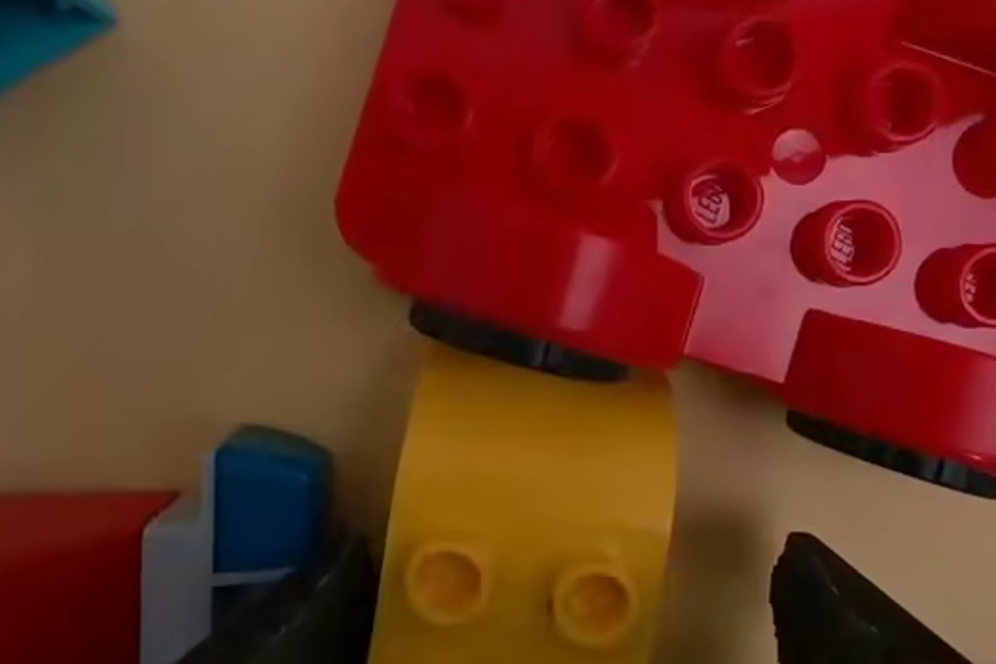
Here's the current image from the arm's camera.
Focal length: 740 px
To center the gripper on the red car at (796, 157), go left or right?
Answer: right
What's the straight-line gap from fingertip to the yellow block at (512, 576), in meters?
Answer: 0.018 meters
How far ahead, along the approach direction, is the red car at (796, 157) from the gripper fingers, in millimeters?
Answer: 11 millimeters
